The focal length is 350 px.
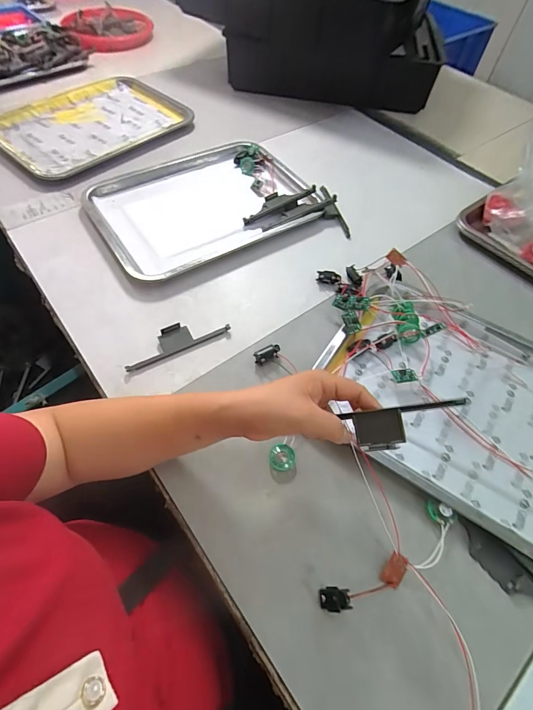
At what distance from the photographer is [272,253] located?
55.6 centimetres

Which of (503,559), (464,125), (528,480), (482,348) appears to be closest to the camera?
(503,559)

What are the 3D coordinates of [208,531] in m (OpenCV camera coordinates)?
(-0.057, 0.174, 0.345)

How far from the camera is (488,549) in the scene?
13.39 inches

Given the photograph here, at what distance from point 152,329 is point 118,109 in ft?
2.01

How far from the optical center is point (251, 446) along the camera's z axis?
1.257ft

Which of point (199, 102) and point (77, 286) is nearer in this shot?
point (77, 286)

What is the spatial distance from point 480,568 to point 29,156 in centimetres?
92.3

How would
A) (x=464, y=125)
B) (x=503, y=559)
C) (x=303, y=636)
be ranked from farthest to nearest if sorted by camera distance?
(x=464, y=125)
(x=503, y=559)
(x=303, y=636)

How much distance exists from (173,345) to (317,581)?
304 millimetres

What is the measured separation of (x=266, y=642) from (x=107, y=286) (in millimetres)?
457

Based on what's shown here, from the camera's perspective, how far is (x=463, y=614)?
31.8 centimetres

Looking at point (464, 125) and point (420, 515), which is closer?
point (420, 515)

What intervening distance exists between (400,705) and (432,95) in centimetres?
106.2

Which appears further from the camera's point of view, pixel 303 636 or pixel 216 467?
pixel 216 467

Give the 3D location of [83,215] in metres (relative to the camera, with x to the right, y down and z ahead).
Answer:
(-0.295, -0.225, 0.567)

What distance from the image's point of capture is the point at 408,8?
0.70 metres

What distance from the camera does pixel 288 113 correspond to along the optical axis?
2.769 feet

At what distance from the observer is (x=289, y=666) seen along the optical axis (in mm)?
294

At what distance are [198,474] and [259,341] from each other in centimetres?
18.3

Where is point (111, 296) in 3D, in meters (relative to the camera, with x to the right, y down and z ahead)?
(-0.217, -0.082, 0.490)

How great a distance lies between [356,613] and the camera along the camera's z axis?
12.18 inches

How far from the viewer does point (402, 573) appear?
0.32 m
